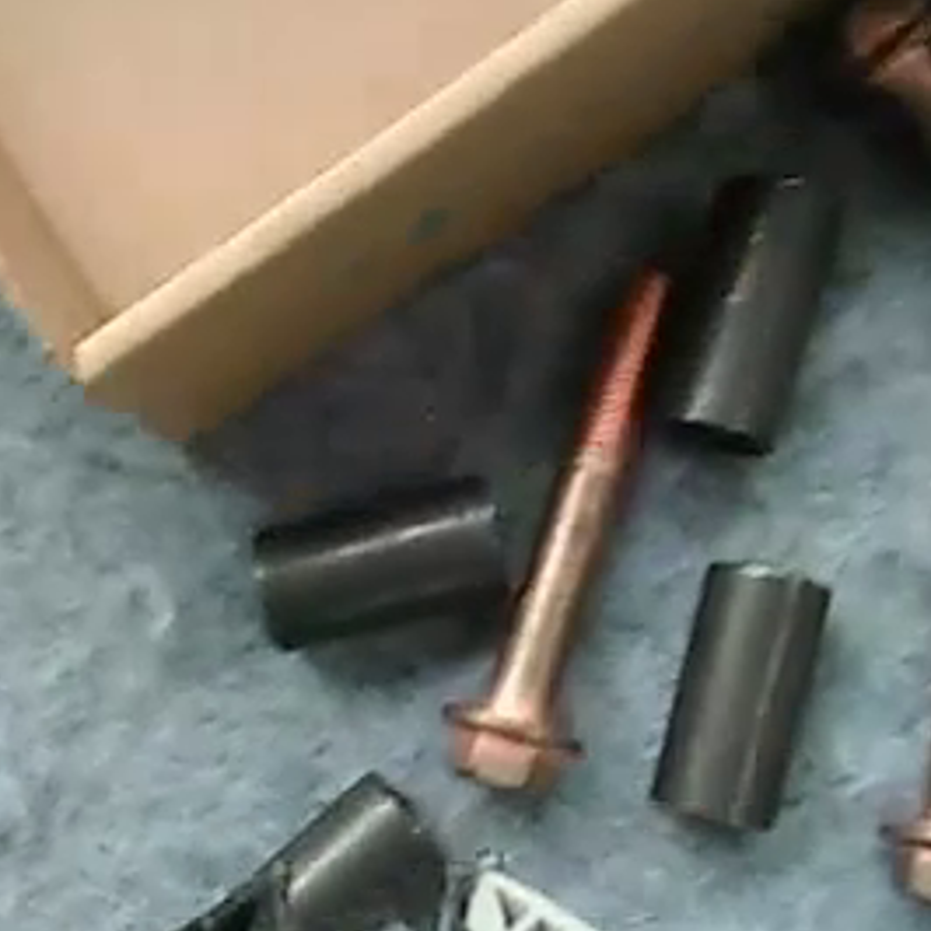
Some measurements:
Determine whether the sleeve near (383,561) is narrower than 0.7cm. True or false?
False.
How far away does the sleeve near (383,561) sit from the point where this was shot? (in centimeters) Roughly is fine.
22
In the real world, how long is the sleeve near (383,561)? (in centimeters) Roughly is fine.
3
